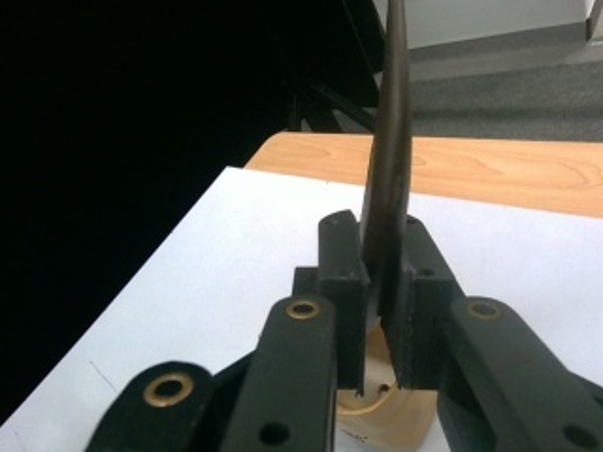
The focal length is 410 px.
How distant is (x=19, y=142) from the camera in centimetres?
89.8

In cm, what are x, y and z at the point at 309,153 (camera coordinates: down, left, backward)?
(-9.9, -1.3, -56.1)

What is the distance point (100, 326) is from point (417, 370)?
50.3 cm

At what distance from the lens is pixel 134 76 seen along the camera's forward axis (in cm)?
104.8

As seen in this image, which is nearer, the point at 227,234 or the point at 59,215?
the point at 227,234

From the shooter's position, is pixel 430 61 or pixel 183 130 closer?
pixel 183 130

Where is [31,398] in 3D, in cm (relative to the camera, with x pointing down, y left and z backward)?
(19.3, 30.2, -47.7)

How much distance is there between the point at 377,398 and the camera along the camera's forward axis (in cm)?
19.8

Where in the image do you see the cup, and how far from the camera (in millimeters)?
(392, 415), 208 millimeters

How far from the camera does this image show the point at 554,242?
0.284m

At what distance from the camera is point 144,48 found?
1058mm

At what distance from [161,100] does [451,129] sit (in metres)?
0.955

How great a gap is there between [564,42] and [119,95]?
1489mm

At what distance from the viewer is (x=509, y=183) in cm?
36.2

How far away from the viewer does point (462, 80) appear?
61.48 inches

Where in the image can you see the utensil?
[391,142]

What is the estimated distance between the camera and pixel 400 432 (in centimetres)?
22.3

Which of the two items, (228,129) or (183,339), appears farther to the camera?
(228,129)

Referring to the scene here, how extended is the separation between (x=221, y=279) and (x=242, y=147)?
0.935 metres
